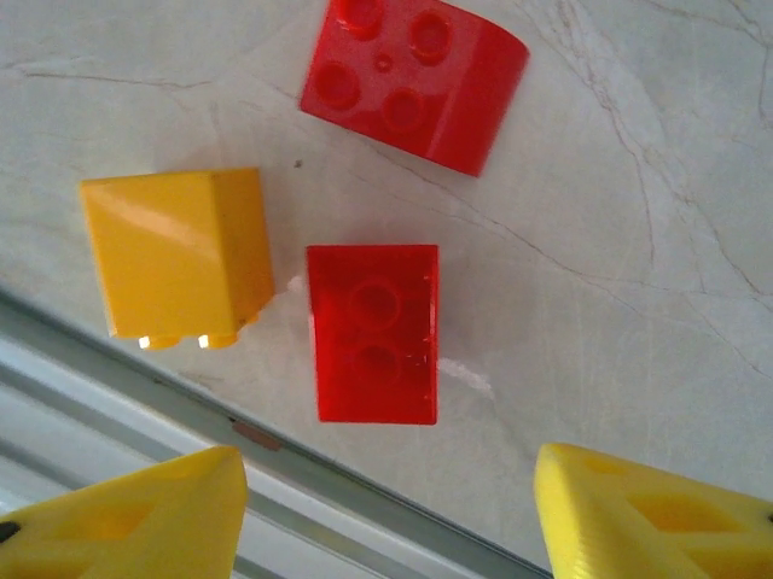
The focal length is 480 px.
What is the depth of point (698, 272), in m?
0.13
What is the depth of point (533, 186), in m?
0.13
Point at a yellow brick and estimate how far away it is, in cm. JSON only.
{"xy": [175, 253], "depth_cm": 10.8}
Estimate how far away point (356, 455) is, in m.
0.15
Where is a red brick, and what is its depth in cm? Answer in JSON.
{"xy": [372, 332], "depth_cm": 11.7}
